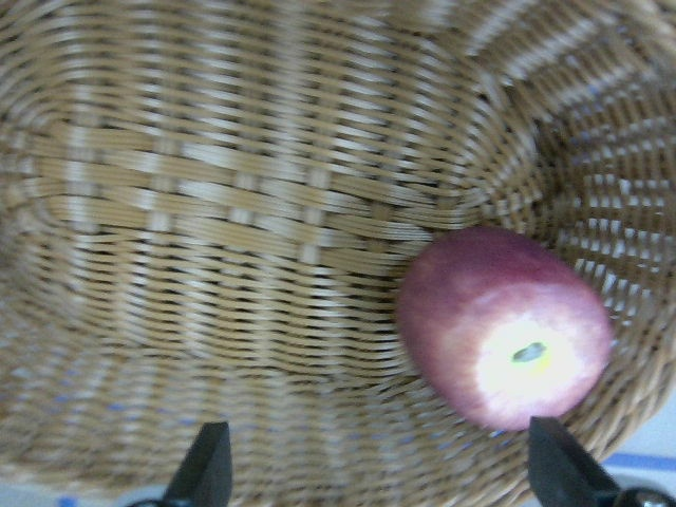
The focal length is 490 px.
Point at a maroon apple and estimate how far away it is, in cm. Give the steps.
Location: (505, 332)
Opposite edges: (424, 249), (577, 402)
Size in pixels = sqrt((577 - 424)**2 + (402 - 249)**2) = 216 px
Physical size ~ 8.3 cm
Distance = focal length * physical size / size in pixels = 490 * 8.3 / 216 = 18.8 cm
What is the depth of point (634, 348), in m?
0.211
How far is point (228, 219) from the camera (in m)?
0.225
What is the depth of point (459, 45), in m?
0.210
